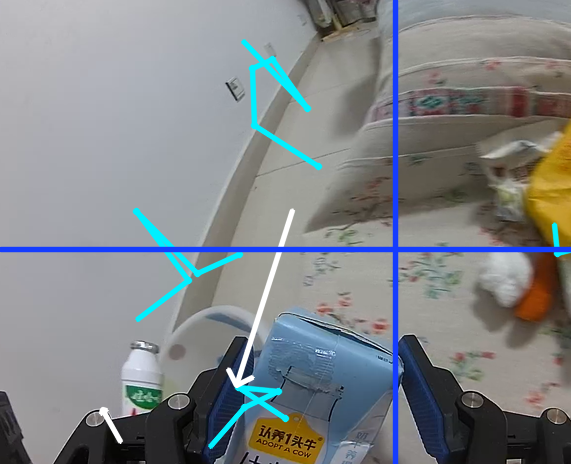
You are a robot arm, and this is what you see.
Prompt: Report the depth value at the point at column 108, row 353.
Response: 19.3 inches or so.

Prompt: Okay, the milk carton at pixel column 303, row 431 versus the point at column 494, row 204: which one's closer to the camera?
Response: The nearer one is the milk carton at pixel column 303, row 431.

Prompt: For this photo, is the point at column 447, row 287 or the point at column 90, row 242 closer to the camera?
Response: Pretty sure it's the point at column 447, row 287.

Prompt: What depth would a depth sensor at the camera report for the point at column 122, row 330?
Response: About 21.0 inches from the camera.

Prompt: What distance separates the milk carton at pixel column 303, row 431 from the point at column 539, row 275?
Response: approx 6.6 inches

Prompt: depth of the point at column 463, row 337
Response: 6.2 inches from the camera.

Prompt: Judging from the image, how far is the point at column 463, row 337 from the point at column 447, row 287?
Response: That's roughly 1.5 inches.

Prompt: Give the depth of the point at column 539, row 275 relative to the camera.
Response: The point at column 539, row 275 sits about 5.4 inches away.

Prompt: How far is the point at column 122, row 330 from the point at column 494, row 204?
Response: Approximately 25.3 inches.

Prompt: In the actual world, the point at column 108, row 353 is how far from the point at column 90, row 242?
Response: They're about 8.6 inches apart.

